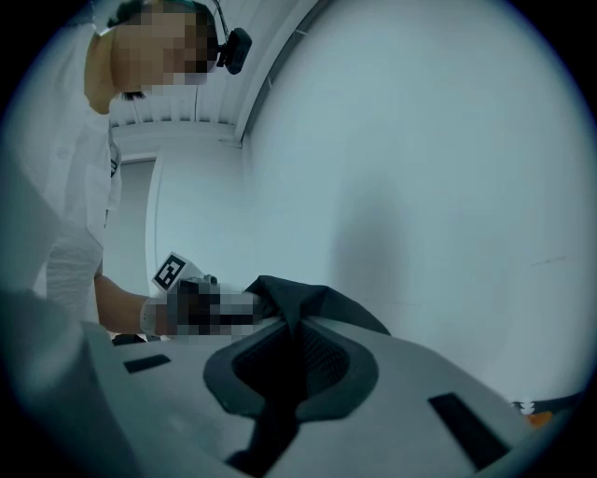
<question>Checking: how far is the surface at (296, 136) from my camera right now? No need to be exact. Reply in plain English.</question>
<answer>The surface at (296, 136) is at a depth of 0.70 metres.</answer>
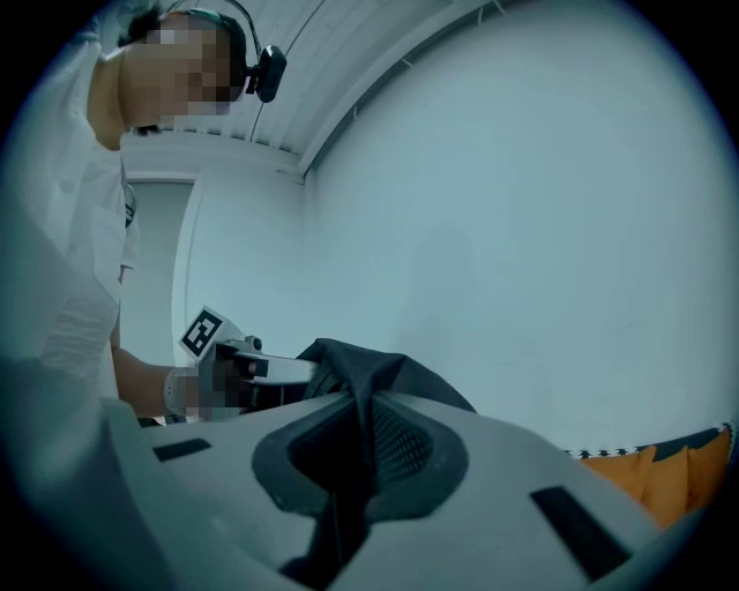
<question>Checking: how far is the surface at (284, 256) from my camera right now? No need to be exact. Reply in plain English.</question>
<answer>The surface at (284, 256) is at a depth of 1.24 metres.</answer>
